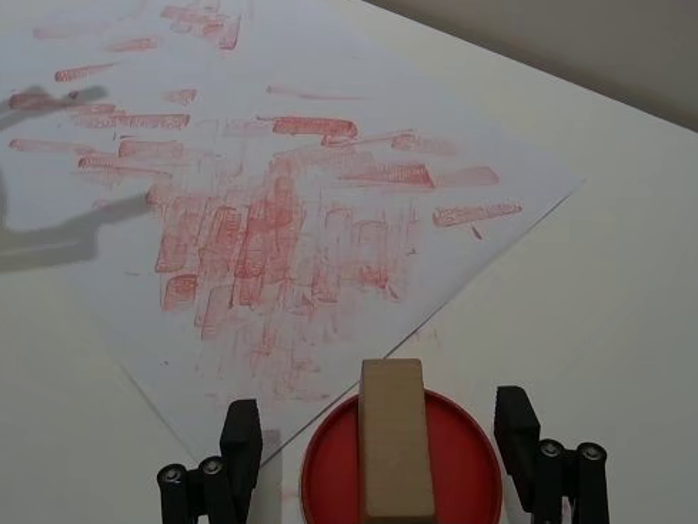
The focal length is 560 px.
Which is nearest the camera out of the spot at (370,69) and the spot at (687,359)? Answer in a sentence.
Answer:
That would be the spot at (687,359).
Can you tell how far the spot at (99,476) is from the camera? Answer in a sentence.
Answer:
It's about 19.4 cm away.
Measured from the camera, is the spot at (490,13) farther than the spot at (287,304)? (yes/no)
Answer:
yes
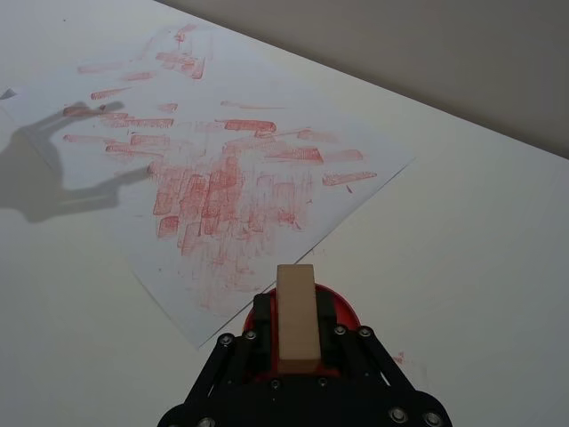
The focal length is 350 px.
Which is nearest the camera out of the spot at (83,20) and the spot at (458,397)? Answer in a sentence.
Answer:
That would be the spot at (458,397).
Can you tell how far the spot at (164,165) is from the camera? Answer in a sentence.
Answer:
It's about 26.7 cm away.
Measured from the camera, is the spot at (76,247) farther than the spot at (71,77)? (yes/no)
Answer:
no
